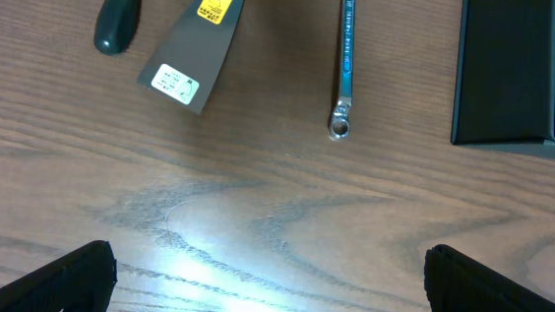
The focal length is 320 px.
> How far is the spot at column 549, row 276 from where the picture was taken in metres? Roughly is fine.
Around 0.27 m.
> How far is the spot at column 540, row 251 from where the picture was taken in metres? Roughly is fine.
Around 0.27 m.
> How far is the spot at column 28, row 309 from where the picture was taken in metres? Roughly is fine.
Around 0.06 m.
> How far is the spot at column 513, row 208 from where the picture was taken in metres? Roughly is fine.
Around 0.27 m.
